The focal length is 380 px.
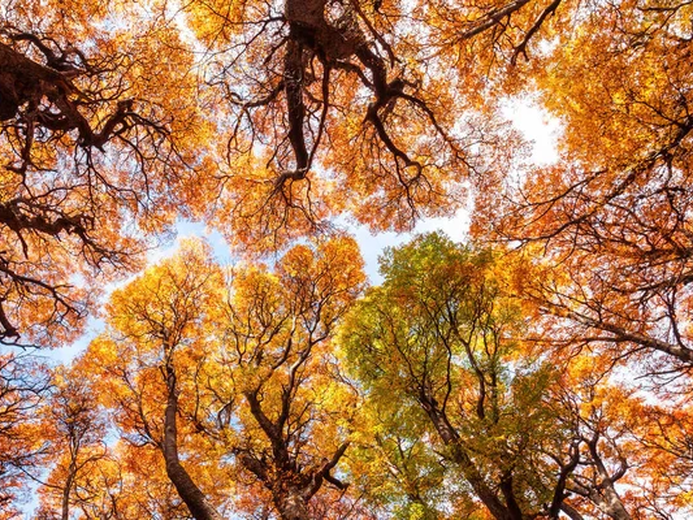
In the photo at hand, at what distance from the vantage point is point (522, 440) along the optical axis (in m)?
6.09

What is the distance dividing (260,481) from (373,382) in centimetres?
311

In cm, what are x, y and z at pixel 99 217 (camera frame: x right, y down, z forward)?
(-545, -93, 848)

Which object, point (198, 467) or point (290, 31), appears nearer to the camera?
point (290, 31)

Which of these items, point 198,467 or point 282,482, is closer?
point 282,482

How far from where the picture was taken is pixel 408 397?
25.4 ft

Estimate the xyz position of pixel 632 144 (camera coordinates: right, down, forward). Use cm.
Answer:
(386, -155, 511)

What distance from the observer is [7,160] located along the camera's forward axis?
8.21 metres

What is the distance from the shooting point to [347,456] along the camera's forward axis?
1013cm

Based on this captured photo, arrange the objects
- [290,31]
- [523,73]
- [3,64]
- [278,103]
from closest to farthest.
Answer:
[3,64]
[290,31]
[278,103]
[523,73]

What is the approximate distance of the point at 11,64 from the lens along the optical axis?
464cm

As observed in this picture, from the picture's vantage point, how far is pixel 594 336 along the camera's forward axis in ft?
27.1

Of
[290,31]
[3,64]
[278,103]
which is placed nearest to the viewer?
[3,64]

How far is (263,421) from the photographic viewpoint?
742cm

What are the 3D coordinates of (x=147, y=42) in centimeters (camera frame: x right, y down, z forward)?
(-376, -412, 724)

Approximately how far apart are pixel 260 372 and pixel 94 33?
738 cm

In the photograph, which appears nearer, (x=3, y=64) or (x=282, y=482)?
(x=3, y=64)

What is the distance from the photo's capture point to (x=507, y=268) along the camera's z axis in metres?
8.71

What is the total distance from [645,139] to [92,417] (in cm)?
1293

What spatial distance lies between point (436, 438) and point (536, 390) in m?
4.39

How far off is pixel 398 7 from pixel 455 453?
8.29 meters

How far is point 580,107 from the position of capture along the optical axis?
7.69 metres

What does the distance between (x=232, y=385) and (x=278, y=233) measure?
3660 millimetres
